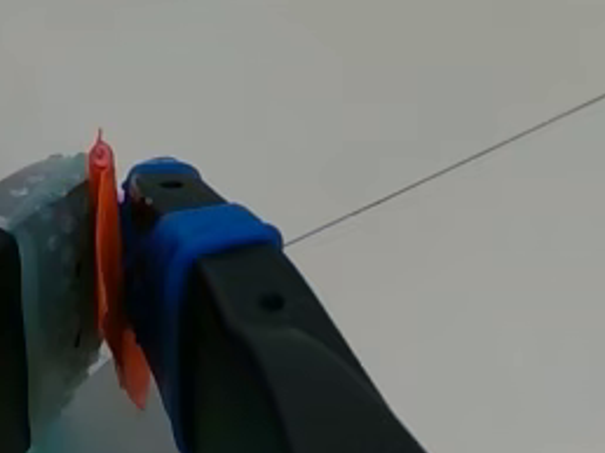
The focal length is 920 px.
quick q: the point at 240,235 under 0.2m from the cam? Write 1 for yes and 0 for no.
1
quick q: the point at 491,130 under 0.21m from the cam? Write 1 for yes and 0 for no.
0
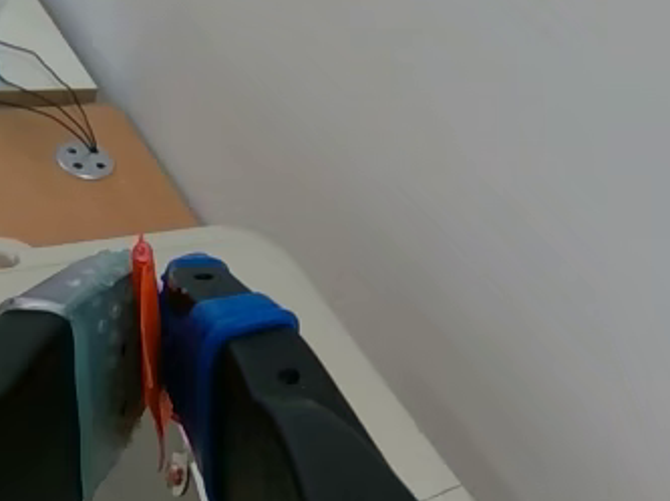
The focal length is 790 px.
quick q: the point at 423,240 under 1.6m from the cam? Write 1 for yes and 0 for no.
1
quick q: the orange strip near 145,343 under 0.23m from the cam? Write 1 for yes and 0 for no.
1
